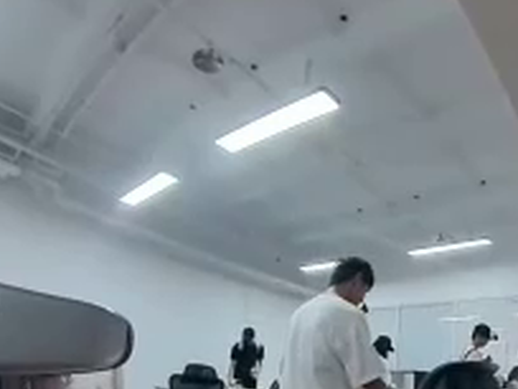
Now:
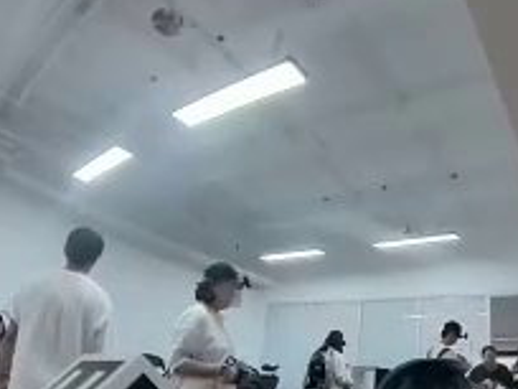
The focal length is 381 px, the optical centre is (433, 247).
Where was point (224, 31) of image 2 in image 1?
[257, 61]
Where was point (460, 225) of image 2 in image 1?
[492, 230]
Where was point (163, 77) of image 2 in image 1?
[202, 105]
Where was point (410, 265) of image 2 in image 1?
[445, 271]
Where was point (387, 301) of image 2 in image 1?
[424, 306]
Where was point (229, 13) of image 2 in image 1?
[261, 45]
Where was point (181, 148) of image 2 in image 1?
[222, 171]
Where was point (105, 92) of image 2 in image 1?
[146, 122]
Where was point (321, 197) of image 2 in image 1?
[355, 209]
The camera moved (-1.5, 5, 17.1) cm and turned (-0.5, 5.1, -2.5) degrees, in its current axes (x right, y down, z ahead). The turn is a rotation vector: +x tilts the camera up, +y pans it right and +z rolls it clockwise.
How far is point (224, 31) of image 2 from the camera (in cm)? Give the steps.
Same point in image 1: (257, 61)
Lens distortion: too large to triangulate
Depth: about 280.4 cm
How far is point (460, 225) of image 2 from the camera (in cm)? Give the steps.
Same point in image 1: (492, 230)
Lens distortion: small
Without the rotation = (492, 230) rotated by (0.5, -5.1, 2.5) degrees = (458, 229)
Parallax in y = 229 - 225 = 4 px, too small to triangulate
Depth: about 630.9 cm
